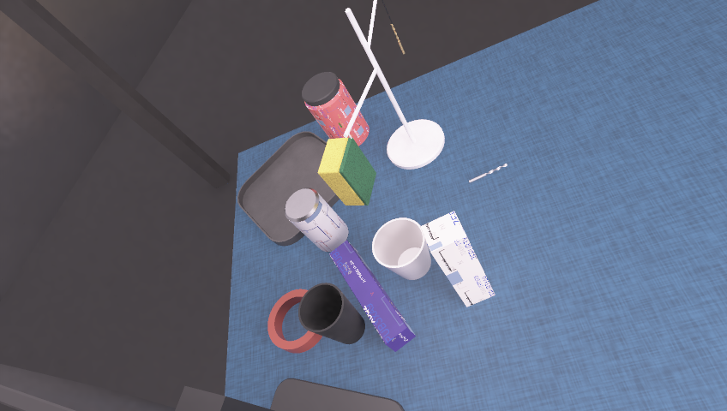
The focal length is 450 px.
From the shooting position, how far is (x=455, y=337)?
656 mm

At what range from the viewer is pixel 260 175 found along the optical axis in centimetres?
101.0

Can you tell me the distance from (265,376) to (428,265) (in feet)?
1.071

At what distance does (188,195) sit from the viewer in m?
2.257

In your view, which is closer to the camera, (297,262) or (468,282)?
(468,282)

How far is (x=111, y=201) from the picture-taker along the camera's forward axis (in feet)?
8.225

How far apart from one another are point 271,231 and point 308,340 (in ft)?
0.870

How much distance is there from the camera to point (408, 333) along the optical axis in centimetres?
66.2

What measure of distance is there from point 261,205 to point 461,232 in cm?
54.7

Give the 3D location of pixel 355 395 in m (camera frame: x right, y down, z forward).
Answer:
(-0.012, 0.277, 0.661)

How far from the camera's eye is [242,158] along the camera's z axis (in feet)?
3.522

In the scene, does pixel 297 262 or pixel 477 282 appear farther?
pixel 297 262

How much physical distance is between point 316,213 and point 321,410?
0.979 feet

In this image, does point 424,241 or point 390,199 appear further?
point 390,199

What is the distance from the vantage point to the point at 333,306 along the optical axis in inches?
28.27

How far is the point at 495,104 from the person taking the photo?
2.790ft

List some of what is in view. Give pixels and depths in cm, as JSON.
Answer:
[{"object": "can", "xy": [315, 219], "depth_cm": 74.2}, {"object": "tray", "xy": [281, 183], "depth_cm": 96.9}, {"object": "box", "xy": [372, 297], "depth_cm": 69.4}]

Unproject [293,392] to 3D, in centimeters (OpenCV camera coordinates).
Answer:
(-10.8, 29.0, 70.2)
